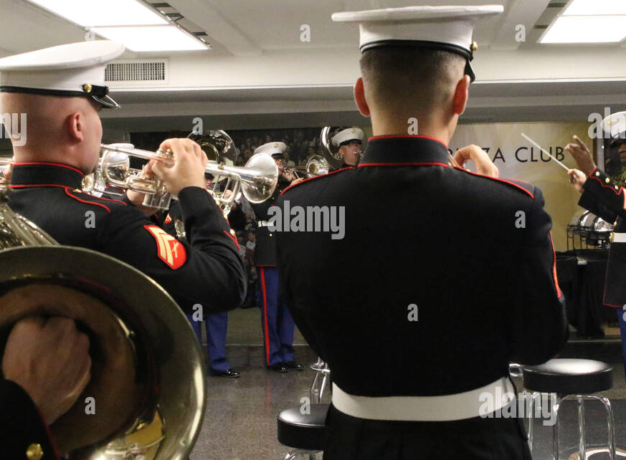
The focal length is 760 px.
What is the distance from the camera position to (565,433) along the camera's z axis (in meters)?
4.70

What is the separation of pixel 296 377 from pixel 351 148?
2.07m

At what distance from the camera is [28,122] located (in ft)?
5.29

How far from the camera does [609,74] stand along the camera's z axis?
28.0 feet

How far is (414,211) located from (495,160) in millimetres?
10173

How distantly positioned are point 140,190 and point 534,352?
150cm

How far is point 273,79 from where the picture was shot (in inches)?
345

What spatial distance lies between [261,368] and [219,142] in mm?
2100

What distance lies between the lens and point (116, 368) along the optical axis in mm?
904

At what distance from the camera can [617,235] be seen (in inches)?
160

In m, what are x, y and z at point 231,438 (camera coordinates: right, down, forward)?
(-0.50, 1.26, 4.59)

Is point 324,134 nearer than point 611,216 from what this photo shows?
No

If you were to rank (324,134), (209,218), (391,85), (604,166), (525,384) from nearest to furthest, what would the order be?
(391,85), (209,218), (525,384), (324,134), (604,166)

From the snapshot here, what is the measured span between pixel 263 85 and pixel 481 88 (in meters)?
2.52

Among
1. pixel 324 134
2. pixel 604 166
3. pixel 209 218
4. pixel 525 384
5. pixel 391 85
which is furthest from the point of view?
pixel 604 166

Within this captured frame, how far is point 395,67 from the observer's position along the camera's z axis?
1.40m

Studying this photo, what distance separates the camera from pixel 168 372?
35.5 inches

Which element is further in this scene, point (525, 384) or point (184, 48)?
point (184, 48)

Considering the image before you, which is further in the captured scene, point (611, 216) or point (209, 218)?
point (611, 216)

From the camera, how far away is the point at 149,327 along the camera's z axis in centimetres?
88

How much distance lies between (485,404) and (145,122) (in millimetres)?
9430

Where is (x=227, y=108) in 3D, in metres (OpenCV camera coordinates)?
(-1.09, -1.54, 9.75)

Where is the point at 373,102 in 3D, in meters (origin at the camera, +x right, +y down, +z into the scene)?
(0.11, -0.24, 1.43)
